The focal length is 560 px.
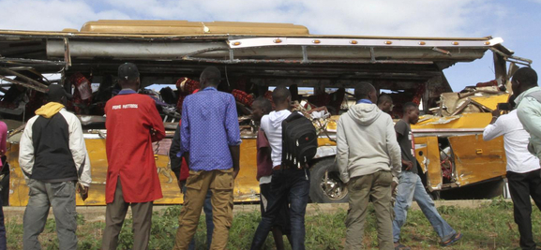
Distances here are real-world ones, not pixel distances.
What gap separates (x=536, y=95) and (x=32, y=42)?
6.81 metres

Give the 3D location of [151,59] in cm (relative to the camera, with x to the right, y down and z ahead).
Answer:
(-178, -98, 823)

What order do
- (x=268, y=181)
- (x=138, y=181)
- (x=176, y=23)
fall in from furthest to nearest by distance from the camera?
(x=176, y=23)
(x=268, y=181)
(x=138, y=181)

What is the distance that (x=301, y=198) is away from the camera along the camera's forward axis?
4.94 metres

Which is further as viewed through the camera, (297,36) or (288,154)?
(297,36)

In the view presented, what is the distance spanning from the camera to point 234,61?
8335mm

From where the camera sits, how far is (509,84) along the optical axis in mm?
9461

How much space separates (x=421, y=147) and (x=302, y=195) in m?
4.30

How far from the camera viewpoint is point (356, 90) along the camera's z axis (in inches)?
200

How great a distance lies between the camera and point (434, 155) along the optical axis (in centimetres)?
873

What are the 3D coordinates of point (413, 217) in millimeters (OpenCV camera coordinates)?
(1831, 1188, 7153)

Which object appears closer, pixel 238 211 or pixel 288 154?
pixel 288 154

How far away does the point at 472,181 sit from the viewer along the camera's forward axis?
891cm

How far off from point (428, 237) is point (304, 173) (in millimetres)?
2371

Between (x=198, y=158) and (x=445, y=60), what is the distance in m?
6.13

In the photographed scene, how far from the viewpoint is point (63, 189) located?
4.41 metres

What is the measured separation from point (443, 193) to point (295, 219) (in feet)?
19.8

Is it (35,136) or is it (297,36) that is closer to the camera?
(35,136)

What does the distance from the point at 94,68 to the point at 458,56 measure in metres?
5.86

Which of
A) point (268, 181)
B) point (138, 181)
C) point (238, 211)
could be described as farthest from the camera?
point (238, 211)

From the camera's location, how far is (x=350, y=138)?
4.94m

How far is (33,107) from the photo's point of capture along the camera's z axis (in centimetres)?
883

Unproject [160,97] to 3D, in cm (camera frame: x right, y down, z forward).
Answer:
(-186, -46, 935)
